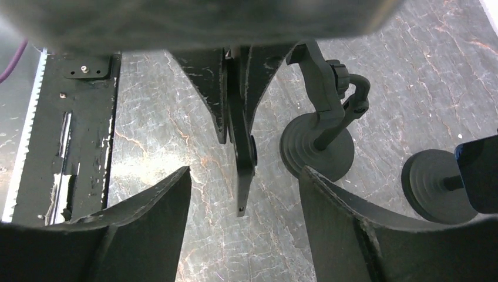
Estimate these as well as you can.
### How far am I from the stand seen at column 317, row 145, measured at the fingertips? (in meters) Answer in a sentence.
The gap between the jaw tips and the stand seen at column 317, row 145 is about 0.239 m.

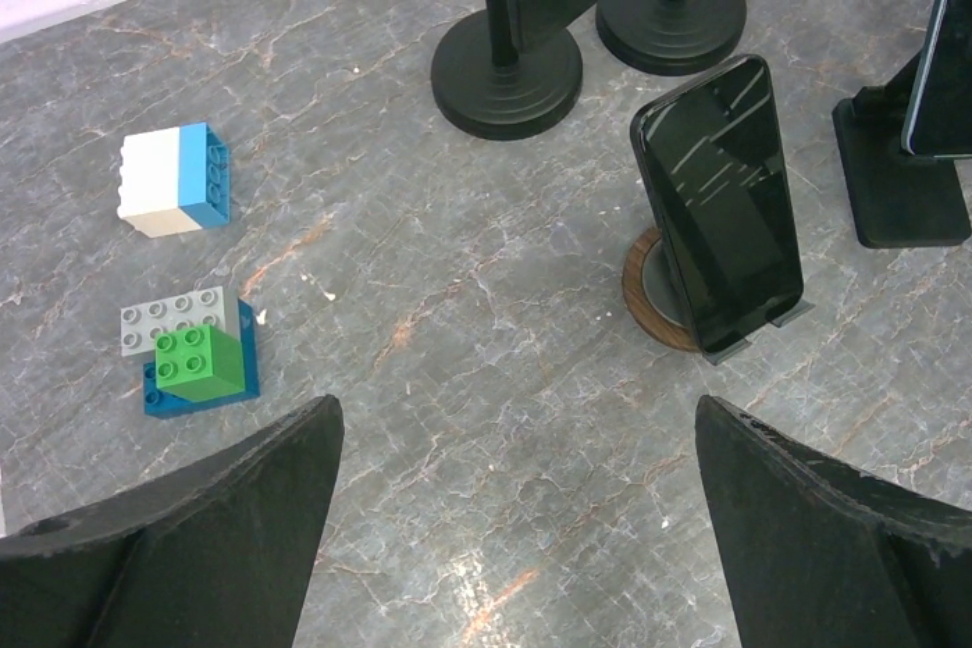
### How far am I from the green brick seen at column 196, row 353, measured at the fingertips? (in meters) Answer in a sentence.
The gap between the jaw tips and the green brick seen at column 196, row 353 is about 0.259 m.

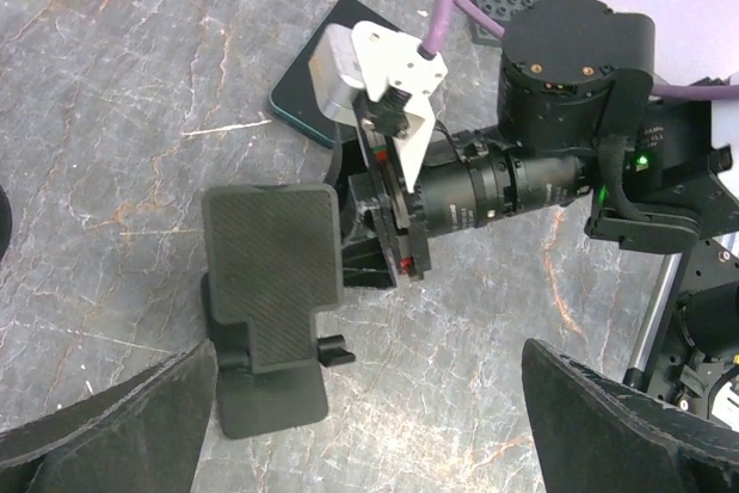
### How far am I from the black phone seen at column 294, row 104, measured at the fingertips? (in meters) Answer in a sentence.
The gap between the jaw tips and the black phone seen at column 294, row 104 is about 0.313 m.

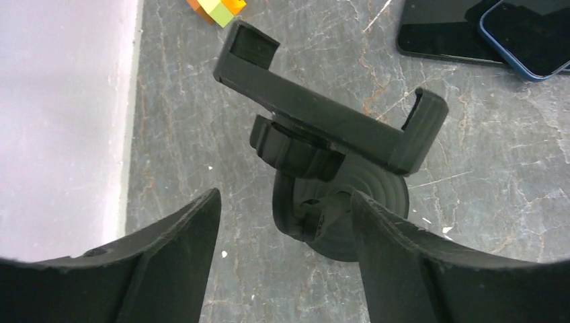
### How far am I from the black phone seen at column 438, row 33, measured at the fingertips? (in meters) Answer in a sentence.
The gap between the jaw tips and the black phone seen at column 438, row 33 is about 0.218 m.

